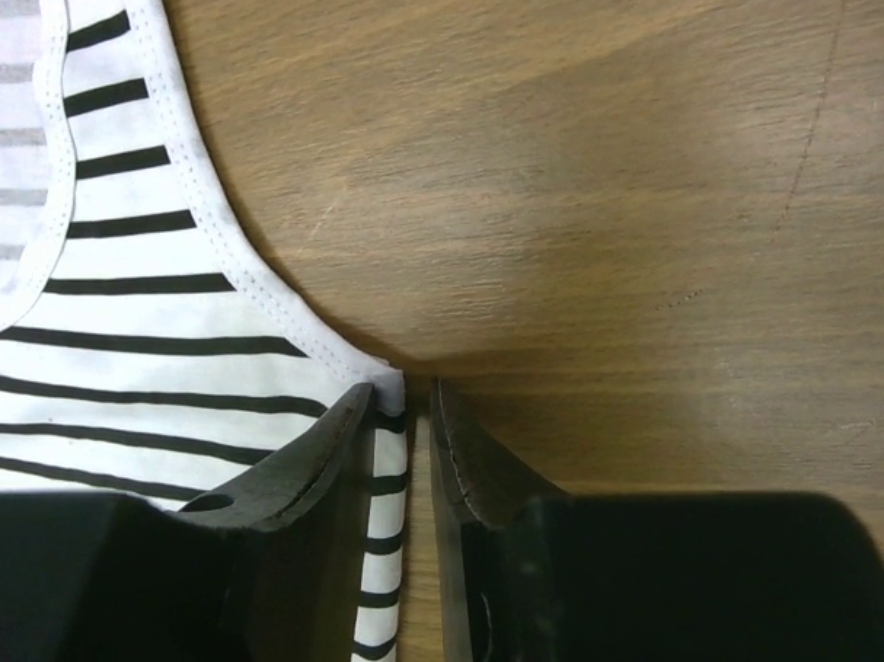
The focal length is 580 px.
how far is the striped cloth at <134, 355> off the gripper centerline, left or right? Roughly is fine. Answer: 8 centimeters left
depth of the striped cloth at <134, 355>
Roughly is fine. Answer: 17 centimeters
